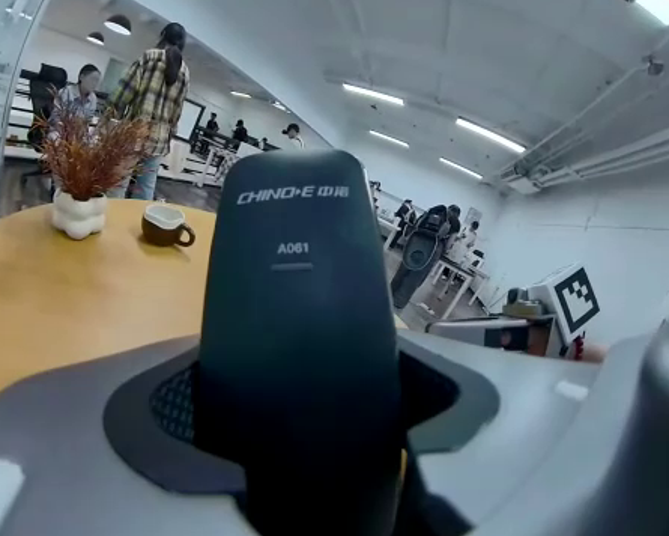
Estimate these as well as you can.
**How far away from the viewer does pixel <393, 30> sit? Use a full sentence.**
The depth of pixel <393, 30> is 2.33m.

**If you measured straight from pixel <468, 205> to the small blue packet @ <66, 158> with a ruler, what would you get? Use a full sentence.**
I don't see any small blue packet in this image.

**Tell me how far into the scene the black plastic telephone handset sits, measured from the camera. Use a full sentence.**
The camera is separated from the black plastic telephone handset by 0.08m.

